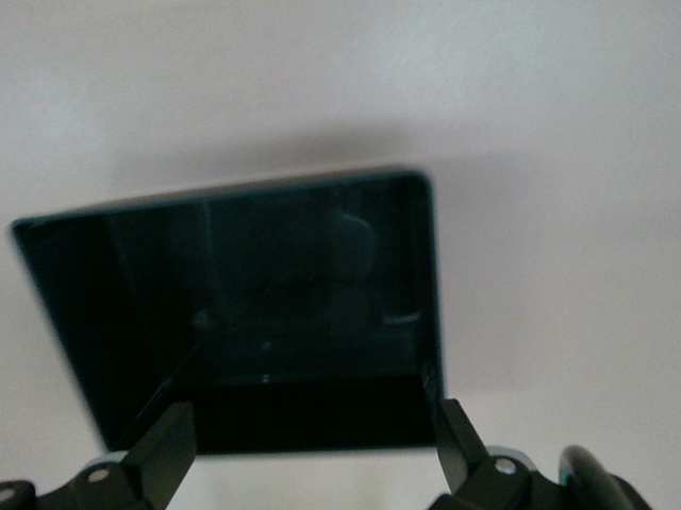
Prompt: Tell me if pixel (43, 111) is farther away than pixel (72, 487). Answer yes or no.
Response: Yes.

